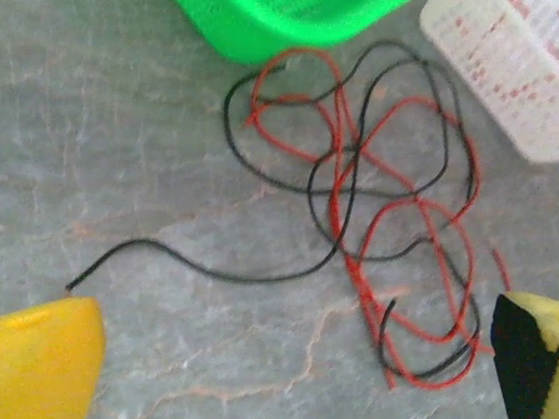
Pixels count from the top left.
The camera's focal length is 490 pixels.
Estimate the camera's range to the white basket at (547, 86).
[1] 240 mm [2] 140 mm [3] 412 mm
3
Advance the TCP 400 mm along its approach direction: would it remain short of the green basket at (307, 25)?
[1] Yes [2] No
2
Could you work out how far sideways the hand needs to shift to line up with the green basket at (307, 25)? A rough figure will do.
Right by 6 mm
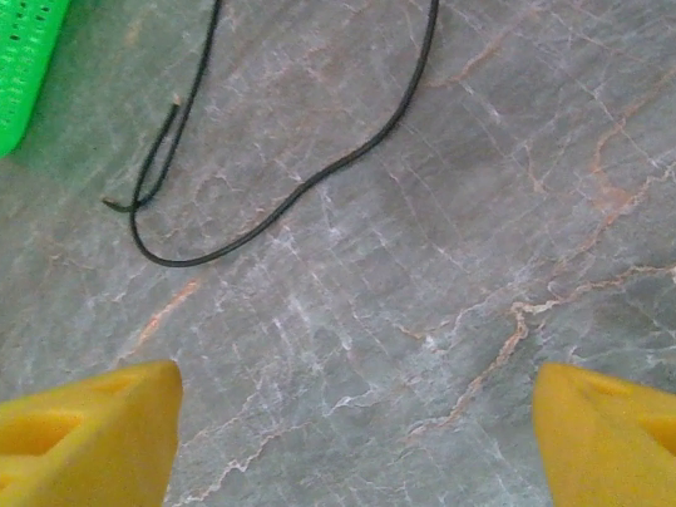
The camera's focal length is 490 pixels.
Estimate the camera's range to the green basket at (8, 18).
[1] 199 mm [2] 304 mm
2
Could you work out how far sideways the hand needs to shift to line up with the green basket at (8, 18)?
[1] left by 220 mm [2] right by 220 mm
1
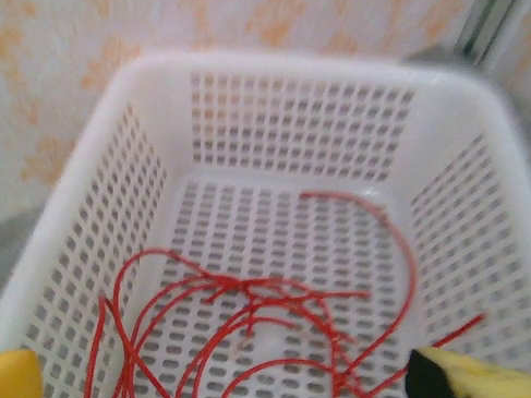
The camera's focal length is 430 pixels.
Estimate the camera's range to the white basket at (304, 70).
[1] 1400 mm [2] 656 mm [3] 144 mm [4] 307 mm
4
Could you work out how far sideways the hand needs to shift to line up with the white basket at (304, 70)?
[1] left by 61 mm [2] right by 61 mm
2
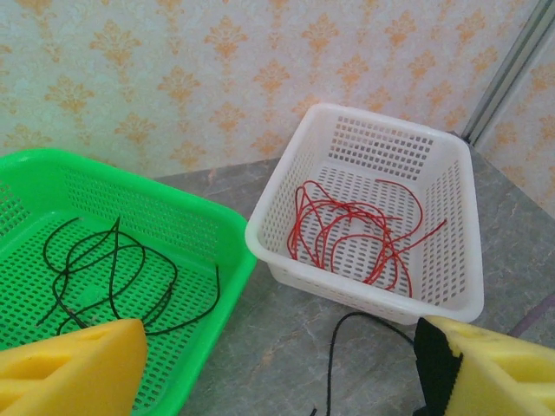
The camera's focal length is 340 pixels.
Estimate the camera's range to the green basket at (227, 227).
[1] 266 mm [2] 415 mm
2
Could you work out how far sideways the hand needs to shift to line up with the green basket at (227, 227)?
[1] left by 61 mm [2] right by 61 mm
1
